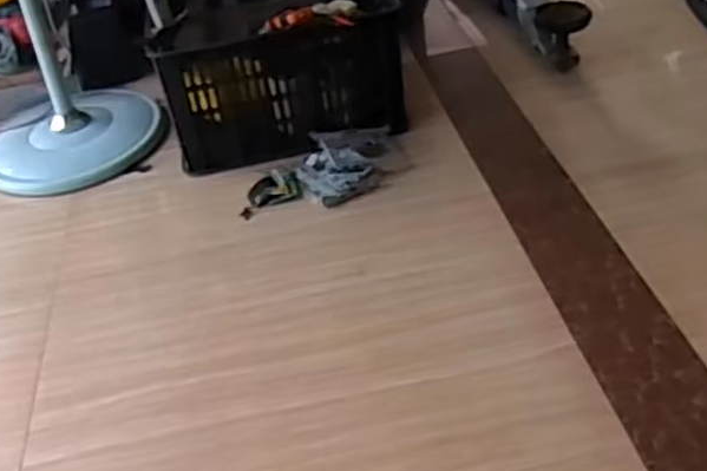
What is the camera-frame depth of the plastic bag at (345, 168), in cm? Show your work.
Edge pixels: (299, 182), (390, 140)
Actual size across the line of sight ≈ 19.9 cm
Apparent size = √((390 - 299)² + (182 - 140)²) = 100 px
Focal length ≈ 800 px
Distance from the camera = focal length · actual size / apparent size = 800 · 19.9 / 100 = 159.2 cm
